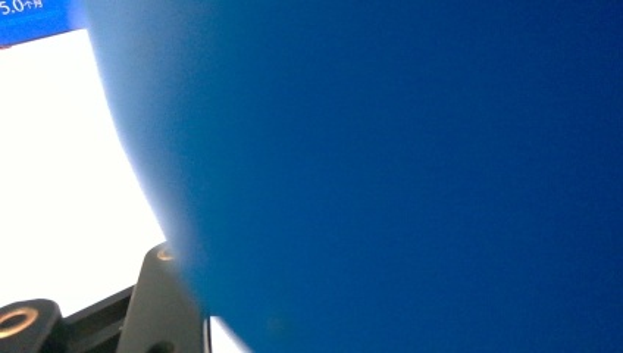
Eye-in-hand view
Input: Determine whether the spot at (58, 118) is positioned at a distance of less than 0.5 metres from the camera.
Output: Yes.
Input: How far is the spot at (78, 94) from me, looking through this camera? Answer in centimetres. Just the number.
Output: 24.9
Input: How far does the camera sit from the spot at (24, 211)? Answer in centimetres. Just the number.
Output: 17.6
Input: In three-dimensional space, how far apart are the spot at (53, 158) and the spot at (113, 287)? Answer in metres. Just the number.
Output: 0.110
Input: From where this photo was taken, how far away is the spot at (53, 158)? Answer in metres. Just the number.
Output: 0.203
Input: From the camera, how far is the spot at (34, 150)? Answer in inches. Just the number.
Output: 8.1
